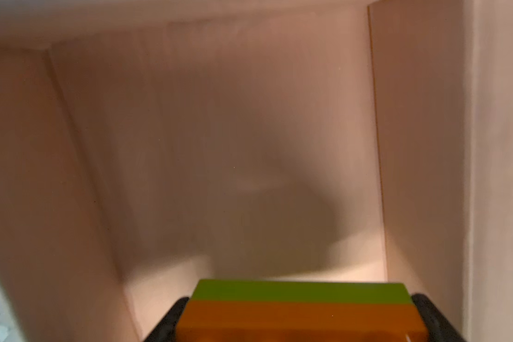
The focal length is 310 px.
- lateral correction for the orange toy brick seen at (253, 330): left
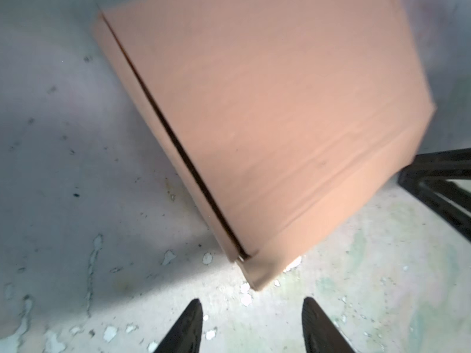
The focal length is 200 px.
- lateral correction for the box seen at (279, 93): right
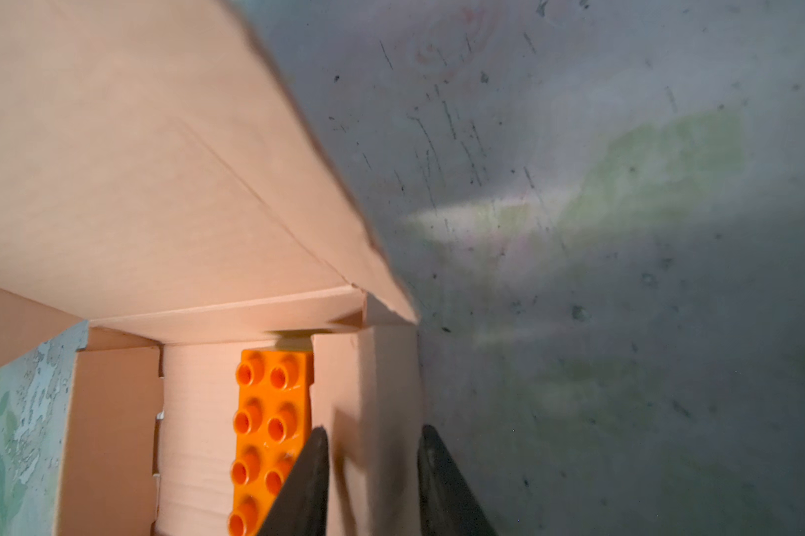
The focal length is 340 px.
- lateral correction for the orange toy brick: left
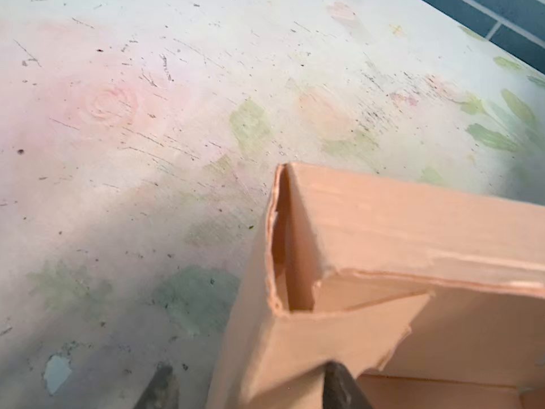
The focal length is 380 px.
- lateral correction for the box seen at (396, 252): right
